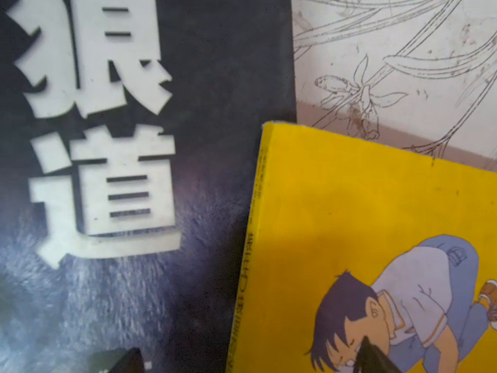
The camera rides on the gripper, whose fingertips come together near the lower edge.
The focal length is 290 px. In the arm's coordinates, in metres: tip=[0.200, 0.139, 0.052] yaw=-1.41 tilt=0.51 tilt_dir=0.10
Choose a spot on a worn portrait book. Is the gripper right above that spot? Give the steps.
Worn portrait book: pixel (68, 85)
Going straight down, the gripper lands at: (247, 344)
Error right in the picture ~ -0.064 m
Error up in the picture ~ 0.088 m
Picture right, in the arm's axes = (cos(yaw), sin(yaw)) = (cos(-1.41), sin(-1.41)) = (0.160, -0.987)
Picture up, in the arm's axes = (-sin(yaw), cos(yaw)) = (0.987, 0.160)
Move = error right * picture right + error up * picture up = -0.064 * (0.160, -0.987) + 0.088 * (0.987, 0.160) = (0.077, 0.077) m
Goal = tip + move = (0.200, 0.139) + (0.077, 0.077) = (0.277, 0.216) m
Length of the move = sqrt(0.077**2 + 0.077**2) = 0.109 m
Lined up (within 0.02 m)? 0.109 >= 0.02, so no
